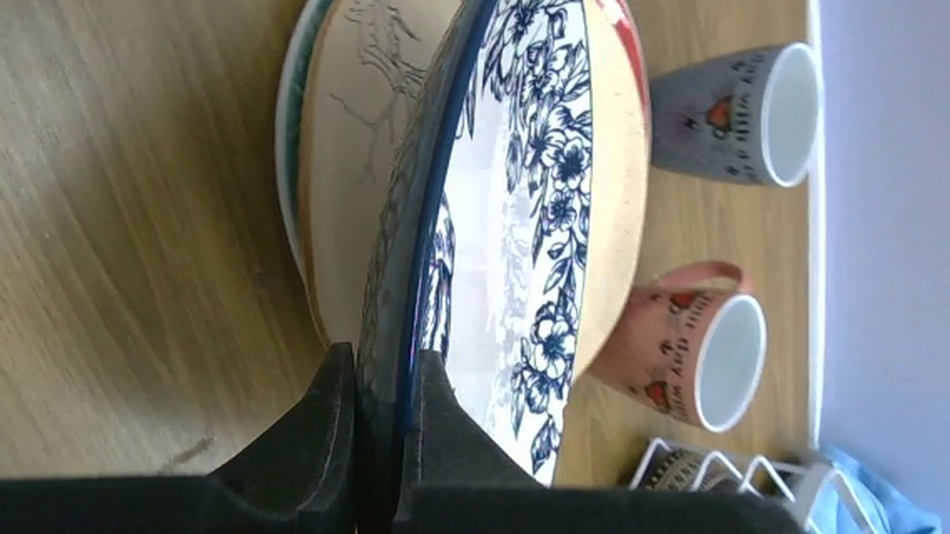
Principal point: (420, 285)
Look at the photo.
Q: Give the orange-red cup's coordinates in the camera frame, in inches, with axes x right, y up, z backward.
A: 4.8, -1.2, -11.9
